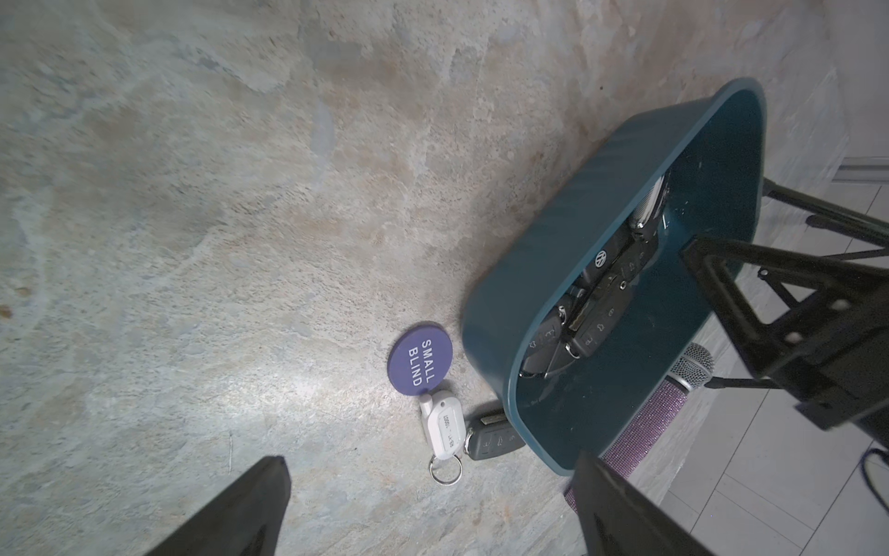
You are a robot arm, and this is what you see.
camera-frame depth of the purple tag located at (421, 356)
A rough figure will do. 8 inches
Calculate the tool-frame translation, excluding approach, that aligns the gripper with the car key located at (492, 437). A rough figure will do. Right: 2 inches / down: 5 inches
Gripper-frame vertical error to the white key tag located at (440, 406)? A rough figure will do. Down: 3 inches
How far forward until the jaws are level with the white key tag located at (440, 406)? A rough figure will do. 4 inches
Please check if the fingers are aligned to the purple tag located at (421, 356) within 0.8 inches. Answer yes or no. No
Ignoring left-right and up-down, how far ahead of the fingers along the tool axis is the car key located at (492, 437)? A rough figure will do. 4 inches
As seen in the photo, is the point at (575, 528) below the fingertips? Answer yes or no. Yes
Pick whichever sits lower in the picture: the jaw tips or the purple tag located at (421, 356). The jaw tips
